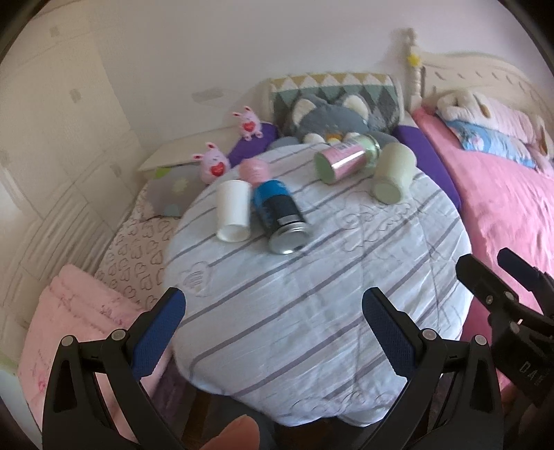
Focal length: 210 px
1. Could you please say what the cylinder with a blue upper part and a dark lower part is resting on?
It is resting on the white striped fabric surface.
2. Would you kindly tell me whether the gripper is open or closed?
The gripper is open.
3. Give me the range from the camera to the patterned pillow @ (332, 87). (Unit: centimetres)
Roughly 85.3 cm
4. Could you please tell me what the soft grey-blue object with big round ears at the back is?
It is a plush toy.
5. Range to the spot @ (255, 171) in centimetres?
Roughly 37.9 cm
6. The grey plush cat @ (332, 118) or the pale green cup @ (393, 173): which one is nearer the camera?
The pale green cup
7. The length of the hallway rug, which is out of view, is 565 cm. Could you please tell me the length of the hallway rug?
565 cm
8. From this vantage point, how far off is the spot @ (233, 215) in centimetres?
Roughly 32.2 cm
